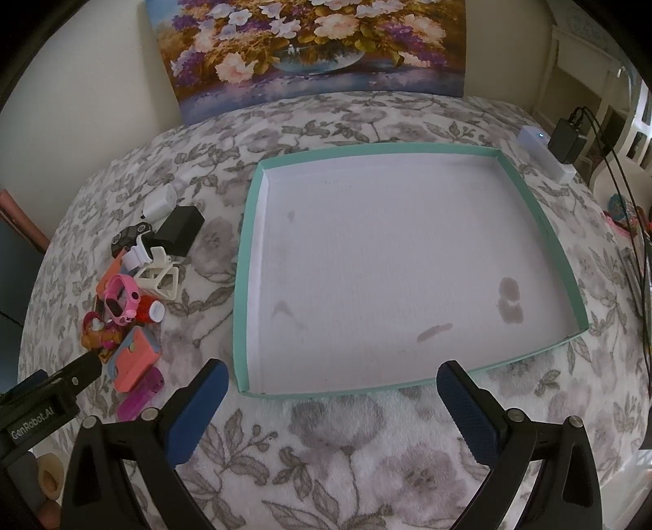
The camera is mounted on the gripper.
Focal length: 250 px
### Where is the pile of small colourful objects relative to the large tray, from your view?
The pile is on the table to the left of the tray.

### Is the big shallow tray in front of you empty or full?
Empty

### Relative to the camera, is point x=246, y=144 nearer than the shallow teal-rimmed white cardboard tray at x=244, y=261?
Nope

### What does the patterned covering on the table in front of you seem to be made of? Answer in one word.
Fabric

